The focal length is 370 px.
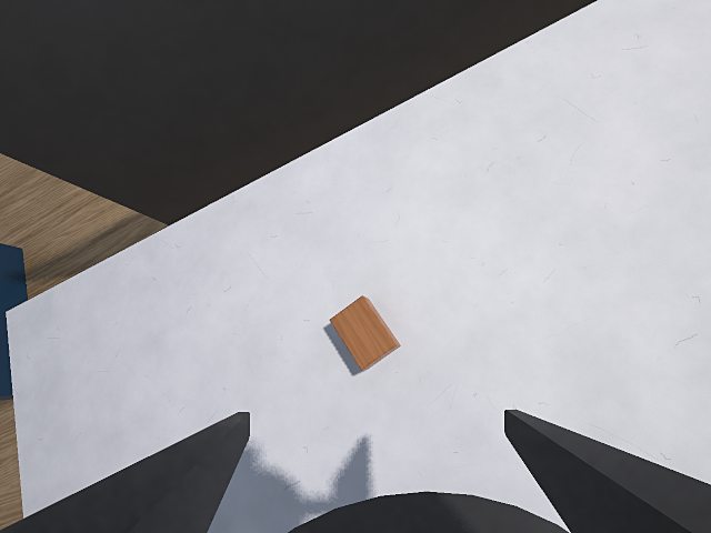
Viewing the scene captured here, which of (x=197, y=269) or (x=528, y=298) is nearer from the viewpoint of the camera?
(x=528, y=298)

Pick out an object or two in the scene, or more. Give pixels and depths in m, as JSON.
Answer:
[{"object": "block", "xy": [364, 333], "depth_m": 0.343}]

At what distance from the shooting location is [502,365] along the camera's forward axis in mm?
334

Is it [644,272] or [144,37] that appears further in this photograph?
[144,37]

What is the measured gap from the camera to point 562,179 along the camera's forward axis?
1.160ft

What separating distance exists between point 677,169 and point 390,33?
0.537 m

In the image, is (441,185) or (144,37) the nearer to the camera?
(441,185)

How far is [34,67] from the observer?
0.518 metres

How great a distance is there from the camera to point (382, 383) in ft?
1.174

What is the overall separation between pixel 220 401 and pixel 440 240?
11.25 inches

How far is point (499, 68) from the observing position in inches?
15.52

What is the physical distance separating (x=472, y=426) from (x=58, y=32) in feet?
2.250

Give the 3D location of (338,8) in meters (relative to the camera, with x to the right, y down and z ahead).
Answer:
(-0.028, -0.416, 0.601)

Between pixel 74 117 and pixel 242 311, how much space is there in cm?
48.1

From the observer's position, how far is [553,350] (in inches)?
12.81

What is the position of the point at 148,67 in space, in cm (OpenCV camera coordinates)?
(-31.9, -30.7, 57.5)

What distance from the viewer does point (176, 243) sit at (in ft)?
1.501

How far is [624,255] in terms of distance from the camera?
326 mm
